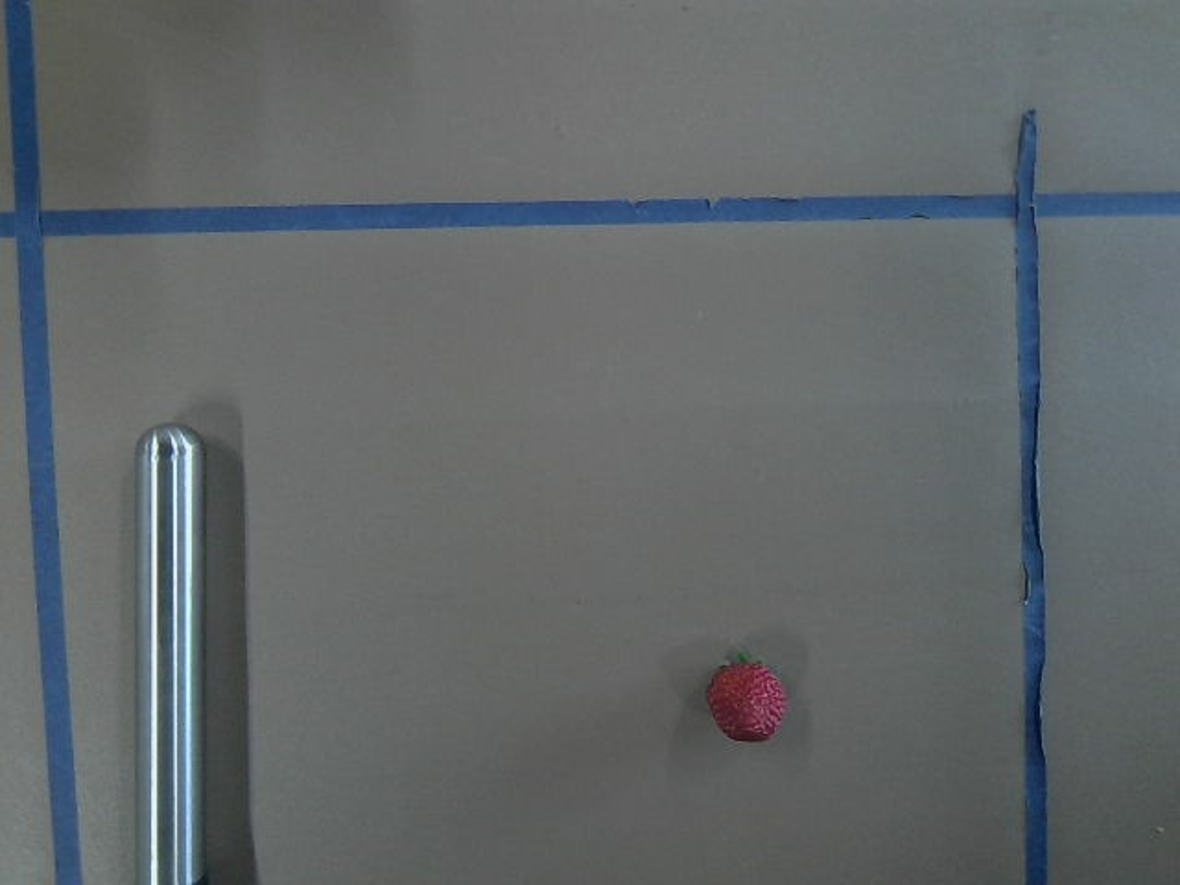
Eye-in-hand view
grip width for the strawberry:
3.0cm
